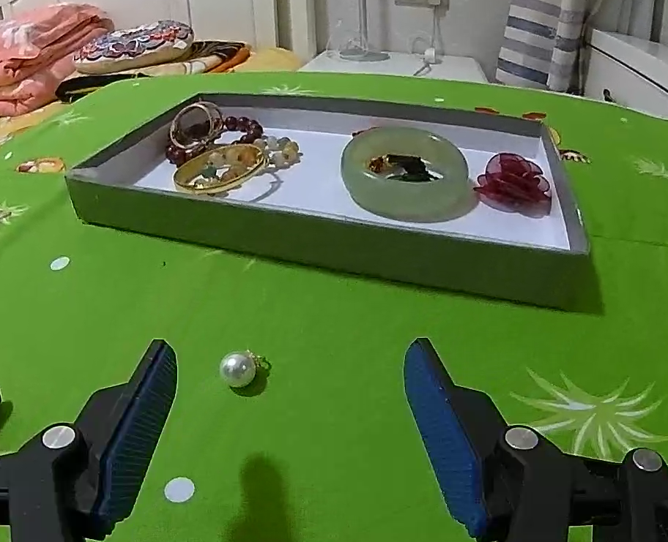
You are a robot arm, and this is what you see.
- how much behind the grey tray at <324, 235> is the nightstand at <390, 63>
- 38.7 inches
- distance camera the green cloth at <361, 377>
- 6.7 inches
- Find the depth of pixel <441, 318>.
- 7.6 inches
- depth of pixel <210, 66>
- 45.0 inches
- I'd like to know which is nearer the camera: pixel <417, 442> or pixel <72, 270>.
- pixel <417, 442>
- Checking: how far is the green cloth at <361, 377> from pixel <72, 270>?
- 6.6 inches
